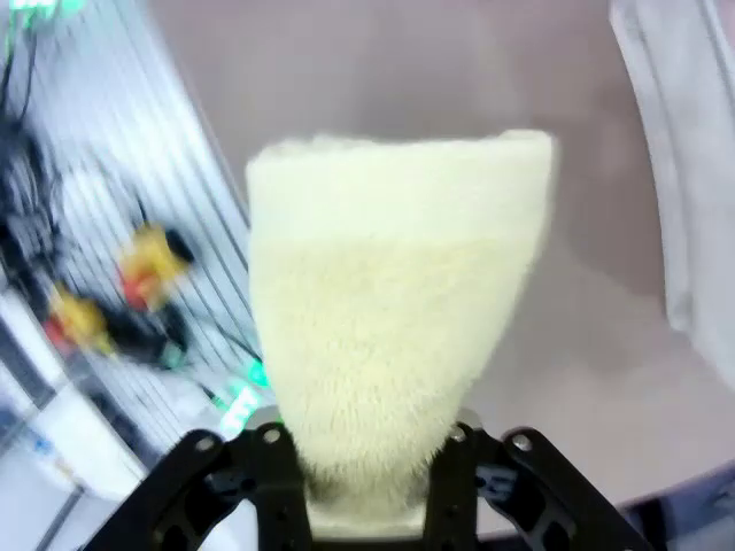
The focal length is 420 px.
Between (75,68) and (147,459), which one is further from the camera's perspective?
(147,459)

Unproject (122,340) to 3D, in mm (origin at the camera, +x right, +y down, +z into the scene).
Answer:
(-375, 86, 551)

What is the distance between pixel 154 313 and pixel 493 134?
1.694 ft

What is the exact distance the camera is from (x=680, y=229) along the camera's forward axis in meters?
0.250

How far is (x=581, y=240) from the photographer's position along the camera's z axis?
0.293 meters

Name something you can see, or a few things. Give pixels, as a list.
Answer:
- pale yellow towel (391,346)

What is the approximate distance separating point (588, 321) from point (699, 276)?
112 millimetres

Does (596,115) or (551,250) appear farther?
(551,250)

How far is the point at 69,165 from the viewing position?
0.477 metres

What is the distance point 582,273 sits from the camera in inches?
12.01

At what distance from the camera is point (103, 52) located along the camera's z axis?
0.399m

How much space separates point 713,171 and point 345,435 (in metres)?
0.246

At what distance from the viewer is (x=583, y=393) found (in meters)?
0.358

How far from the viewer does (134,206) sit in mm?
492

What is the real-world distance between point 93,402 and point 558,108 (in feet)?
2.796

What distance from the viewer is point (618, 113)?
0.245 m

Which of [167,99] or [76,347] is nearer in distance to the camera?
[167,99]

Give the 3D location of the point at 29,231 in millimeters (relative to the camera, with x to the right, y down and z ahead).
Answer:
(-570, -88, 525)
